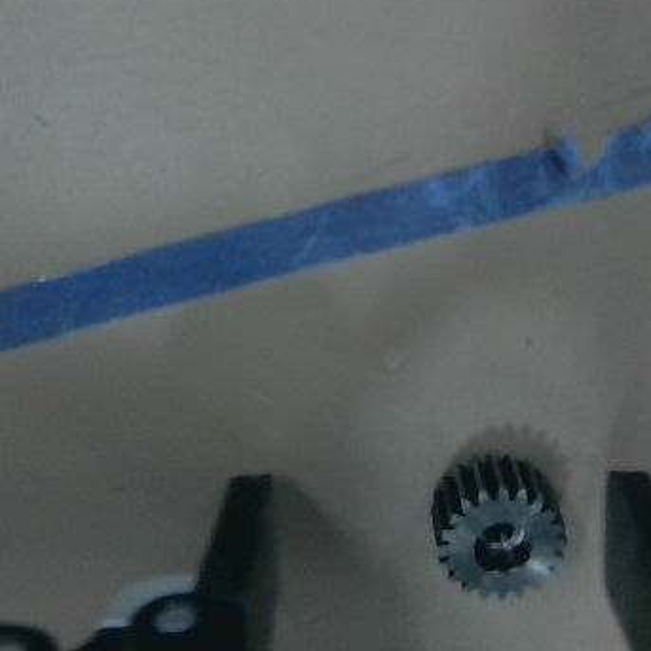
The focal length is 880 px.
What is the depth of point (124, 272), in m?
0.14
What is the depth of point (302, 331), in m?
0.15
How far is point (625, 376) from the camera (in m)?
0.15
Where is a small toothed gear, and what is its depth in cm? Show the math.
Location: (498, 522)
Edges: (474, 459), (518, 593)
Apparent span = sqrt((518 - 474)^2 + (593 - 459)^2) = 141 px
Actual span: about 2.3 cm
Distance from the camera = focal length * actual span / apparent span = 880 * 2.3 / 141 = 14.4 cm
